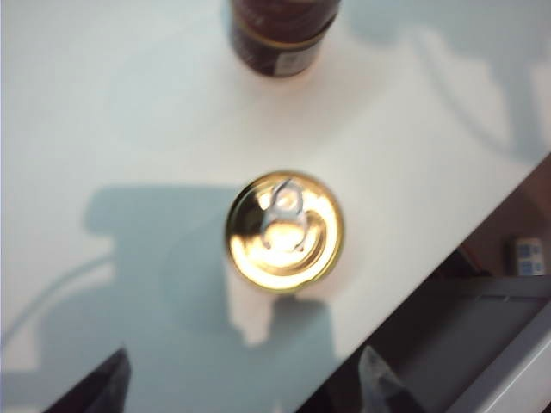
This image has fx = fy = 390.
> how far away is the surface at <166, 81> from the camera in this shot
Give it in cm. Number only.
21.3
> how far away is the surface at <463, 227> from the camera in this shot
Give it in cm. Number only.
22.4
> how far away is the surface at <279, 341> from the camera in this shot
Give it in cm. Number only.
20.5
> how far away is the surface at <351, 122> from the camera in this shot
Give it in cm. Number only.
22.3
